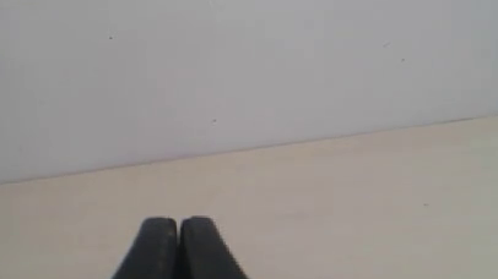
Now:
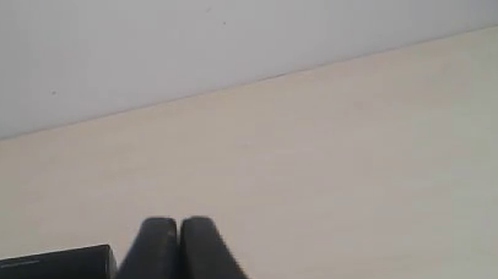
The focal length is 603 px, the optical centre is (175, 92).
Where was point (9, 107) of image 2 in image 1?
[171, 131]
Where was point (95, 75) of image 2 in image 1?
[259, 107]
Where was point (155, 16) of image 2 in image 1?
[328, 52]
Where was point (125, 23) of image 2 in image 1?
[296, 58]
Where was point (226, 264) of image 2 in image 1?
on the gripper
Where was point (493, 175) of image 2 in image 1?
out of view
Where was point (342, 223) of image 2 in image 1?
out of view
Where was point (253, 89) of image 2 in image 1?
[432, 137]
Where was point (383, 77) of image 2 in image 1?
out of view
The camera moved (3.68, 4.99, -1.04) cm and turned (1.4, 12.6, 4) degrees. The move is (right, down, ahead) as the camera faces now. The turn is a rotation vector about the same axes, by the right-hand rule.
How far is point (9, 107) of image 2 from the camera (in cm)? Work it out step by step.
Match in image 1: (171, 131)
Lens distortion: small
With the camera's turn undone = (171, 131) rotated by (-1.4, -12.6, -4) degrees = (39, 152)
Parallax in y = 152 - 107 = 45 px
Pixels from centre = 152 - 92 = 60 px
Depth = (focal length * move down - pixels from centre * move ahead) / parallax = (603 * 4.99 - 60 * (-1.04)) / 45 = (3008.97 - (-62.4)) / 45 = 3071.37 / 45 = 68.3 cm
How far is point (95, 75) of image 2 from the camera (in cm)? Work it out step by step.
Match in image 1: (259, 107)
Lens distortion: small
With the camera's turn undone = (259, 107) rotated by (-1.4, -12.6, -4) degrees = (127, 120)
Parallax in y = 120 - 75 = 45 px
Pixels from centre = 120 - 92 = 28 px
Depth = (focal length * move down - pixels from centre * move ahead) / parallax = (603 * 4.99 - 28 * (-1.04)) / 45 = (3008.97 - (-29.12)) / 45 = 3038.09 / 45 = 67.5 cm
